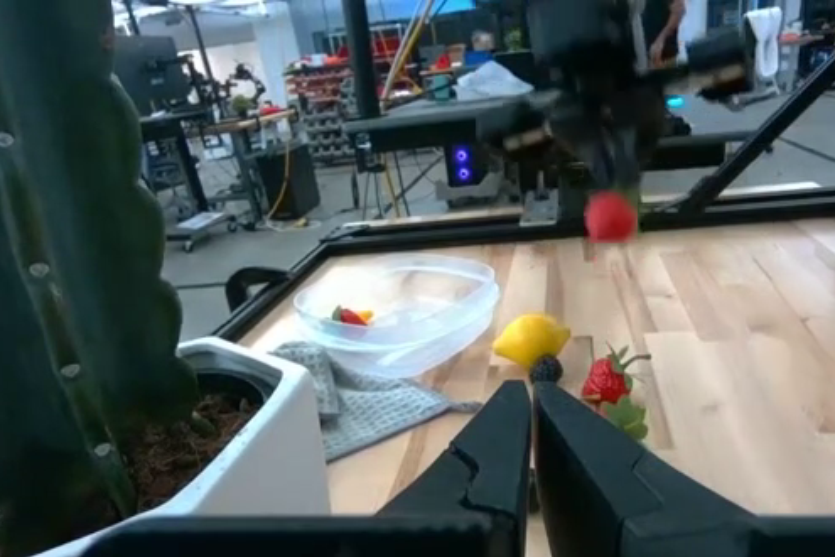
Q1. Applying a synthetic depth-of-field filter focused right near the lens, which would lose more detail, the cactus or the small red plastic strawberry at pixel (608, 385)?
A1. The small red plastic strawberry.

Q2. From the wrist camera's view, on which side of the gripper, left or right, could another object sit without sharing the cactus's side?
A2. Right.

Q3. Claim one: the dark berry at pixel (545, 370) sits left of the cactus. Claim two: the dark berry sits right of the cactus. Which claim is true, the second claim or the first claim?
A3. The second claim.

Q4. Would nudging the camera leftward bring the dark berry closer to the middle of the view?
A4. No.

Q5. First claim: the cactus is not nearer the camera than the dark berry. Second claim: the dark berry is not nearer the camera than the cactus. Which is mistaken, the first claim or the second claim?
A5. The first claim.

